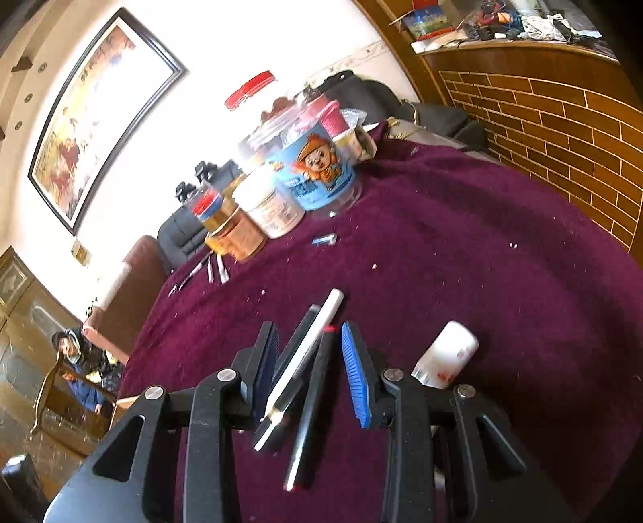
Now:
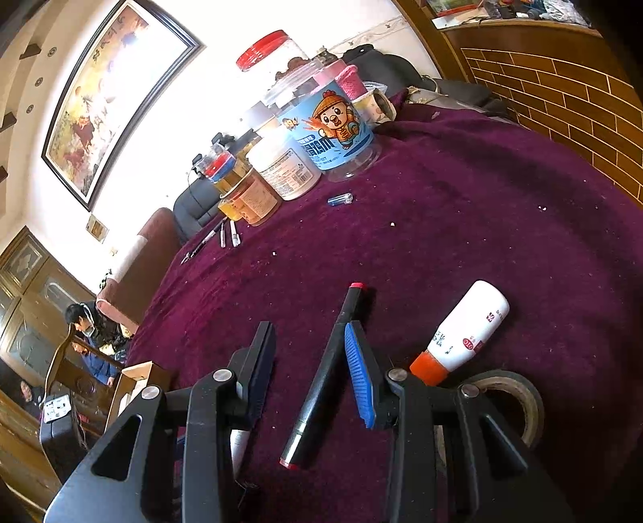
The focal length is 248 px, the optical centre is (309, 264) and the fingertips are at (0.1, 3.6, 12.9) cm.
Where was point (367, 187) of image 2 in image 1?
[350, 228]
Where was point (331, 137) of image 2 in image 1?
[315, 180]
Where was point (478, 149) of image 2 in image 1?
[455, 189]
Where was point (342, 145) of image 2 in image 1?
[326, 187]
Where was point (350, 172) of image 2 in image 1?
[333, 211]
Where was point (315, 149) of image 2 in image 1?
[299, 191]
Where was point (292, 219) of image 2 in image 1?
[279, 258]
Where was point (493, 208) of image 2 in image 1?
[468, 247]
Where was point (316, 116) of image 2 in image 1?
[301, 159]
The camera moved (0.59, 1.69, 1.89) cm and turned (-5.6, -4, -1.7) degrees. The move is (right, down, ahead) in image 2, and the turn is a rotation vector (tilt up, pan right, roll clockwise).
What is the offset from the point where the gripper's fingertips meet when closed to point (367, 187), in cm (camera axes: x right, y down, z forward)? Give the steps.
Match in image 1: (350, 228)
Lens distortion: too large to triangulate
Estimated depth ≈ 28.0 cm
Right of the camera ≈ 7.0 cm
Down from the camera ≈ -9.1 cm
From the fingertips = (right, down, depth) - fingertips = (7.0, -9.1, 28.0) - (0.1, 3.6, 12.9) = (6.9, -12.7, 15.1) cm
Would the fingertips close on that exact spot? no
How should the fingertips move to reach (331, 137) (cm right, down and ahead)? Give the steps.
Match in image 1: (315, 180)
Lens distortion: too large to triangulate
Estimated depth ≈ 28.1 cm
Right of the camera ≈ 2.8 cm
Down from the camera ≈ -15.8 cm
From the fingertips = (right, down, depth) - fingertips = (2.8, -15.8, 28.1) - (0.1, 3.6, 12.9) = (2.7, -19.4, 15.2) cm
Would the fingertips close on that exact spot? no
